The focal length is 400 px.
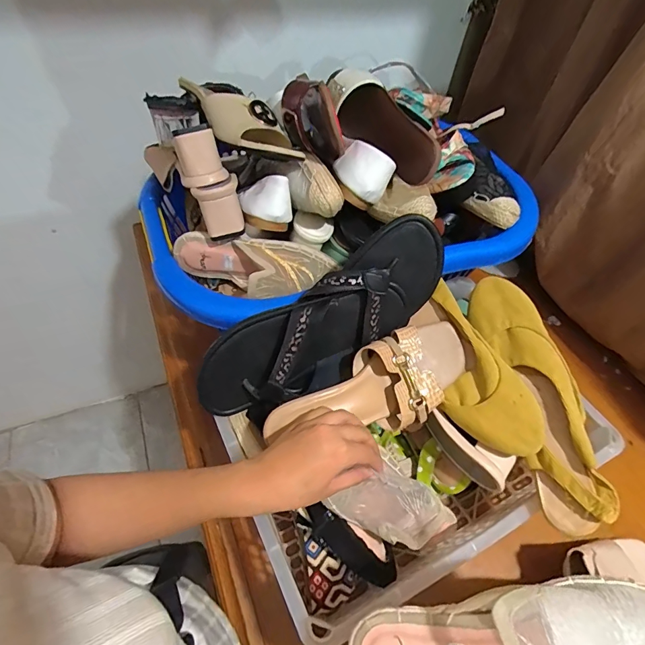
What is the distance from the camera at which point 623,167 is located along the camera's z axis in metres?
0.562

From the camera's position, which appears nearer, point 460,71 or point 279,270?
point 279,270

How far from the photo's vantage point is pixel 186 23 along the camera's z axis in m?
0.650

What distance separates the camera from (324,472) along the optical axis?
33.8 centimetres

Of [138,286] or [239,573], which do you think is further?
[138,286]

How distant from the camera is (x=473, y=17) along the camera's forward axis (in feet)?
2.839

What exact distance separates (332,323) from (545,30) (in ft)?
2.515

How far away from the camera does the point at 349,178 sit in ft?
1.632

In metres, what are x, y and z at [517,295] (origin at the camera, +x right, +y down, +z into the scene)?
(0.240, -0.033, 0.494)

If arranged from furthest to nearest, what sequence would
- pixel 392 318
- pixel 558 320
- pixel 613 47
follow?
1. pixel 558 320
2. pixel 613 47
3. pixel 392 318

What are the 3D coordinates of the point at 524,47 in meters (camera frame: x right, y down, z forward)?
(0.405, -0.552, 0.805)

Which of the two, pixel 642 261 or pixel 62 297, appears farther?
pixel 62 297

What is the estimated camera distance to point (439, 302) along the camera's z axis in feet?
1.562

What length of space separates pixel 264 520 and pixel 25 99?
0.864 m

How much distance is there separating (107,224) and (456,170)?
0.927 m

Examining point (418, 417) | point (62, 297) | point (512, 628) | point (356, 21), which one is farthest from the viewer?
point (62, 297)

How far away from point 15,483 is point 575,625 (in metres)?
0.389

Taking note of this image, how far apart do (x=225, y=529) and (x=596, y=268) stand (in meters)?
0.705

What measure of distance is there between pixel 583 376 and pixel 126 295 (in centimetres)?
125.4

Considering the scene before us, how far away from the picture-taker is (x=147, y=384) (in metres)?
1.504

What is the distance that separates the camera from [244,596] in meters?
0.505

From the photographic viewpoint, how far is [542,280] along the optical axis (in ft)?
2.541

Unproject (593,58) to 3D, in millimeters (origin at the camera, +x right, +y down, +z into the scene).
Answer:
(413, -403, 611)
